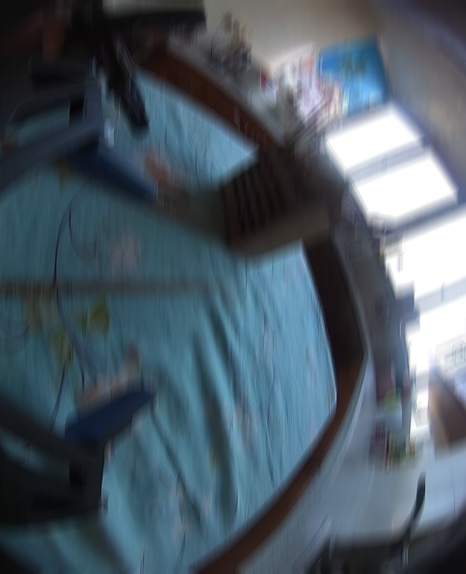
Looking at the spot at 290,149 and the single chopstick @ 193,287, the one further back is the spot at 290,149.
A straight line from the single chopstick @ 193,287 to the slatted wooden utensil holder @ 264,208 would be 5.4 inches long.
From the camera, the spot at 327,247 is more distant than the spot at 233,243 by 34.4 inches.
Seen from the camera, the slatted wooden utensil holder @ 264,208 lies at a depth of 10.2 inches.
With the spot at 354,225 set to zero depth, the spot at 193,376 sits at -1.9 inches.
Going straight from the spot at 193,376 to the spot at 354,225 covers 10.0 inches.
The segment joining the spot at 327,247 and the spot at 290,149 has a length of 40.6 inches.
